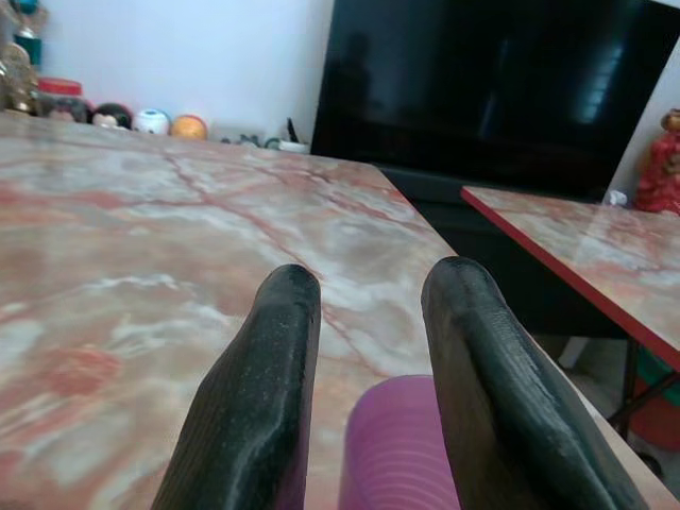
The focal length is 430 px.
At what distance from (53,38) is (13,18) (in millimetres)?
84

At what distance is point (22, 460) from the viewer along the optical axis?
19.2 cm

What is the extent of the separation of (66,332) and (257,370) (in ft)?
0.884

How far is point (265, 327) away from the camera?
0.071m

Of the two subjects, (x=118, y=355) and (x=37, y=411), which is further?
(x=118, y=355)

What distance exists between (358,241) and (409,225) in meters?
0.112

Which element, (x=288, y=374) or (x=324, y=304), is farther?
(x=324, y=304)

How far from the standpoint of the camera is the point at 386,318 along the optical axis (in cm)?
35.4

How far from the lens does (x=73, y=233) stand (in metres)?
0.386

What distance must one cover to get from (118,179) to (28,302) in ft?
0.909

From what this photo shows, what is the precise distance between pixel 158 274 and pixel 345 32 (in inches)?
37.97

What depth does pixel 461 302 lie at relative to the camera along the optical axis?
0.272 feet

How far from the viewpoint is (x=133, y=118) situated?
3.911 ft

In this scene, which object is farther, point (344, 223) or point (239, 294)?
point (344, 223)

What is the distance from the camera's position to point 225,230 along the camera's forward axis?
45.2cm

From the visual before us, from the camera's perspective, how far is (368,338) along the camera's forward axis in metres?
0.324

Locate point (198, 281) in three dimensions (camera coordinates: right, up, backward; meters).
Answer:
(-0.123, -0.022, -0.351)

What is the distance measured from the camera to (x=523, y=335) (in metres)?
0.073

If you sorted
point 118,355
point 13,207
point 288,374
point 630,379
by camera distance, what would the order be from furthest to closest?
point 630,379 > point 13,207 > point 118,355 > point 288,374

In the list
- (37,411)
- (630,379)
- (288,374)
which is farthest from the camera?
(630,379)

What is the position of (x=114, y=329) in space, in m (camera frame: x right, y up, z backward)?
(-0.155, -0.050, -0.281)

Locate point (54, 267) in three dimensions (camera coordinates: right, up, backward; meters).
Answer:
(-0.231, -0.010, -0.332)

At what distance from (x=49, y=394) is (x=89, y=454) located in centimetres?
4.9
